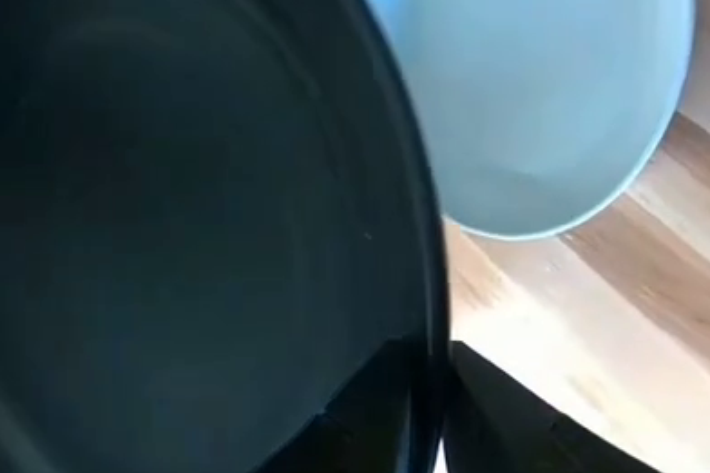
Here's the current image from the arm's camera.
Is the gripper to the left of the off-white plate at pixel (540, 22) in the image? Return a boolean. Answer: True
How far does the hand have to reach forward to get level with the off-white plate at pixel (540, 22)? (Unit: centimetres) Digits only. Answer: 20.6
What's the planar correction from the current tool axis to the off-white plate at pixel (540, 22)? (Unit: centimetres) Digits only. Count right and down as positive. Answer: 6.7, -6.9
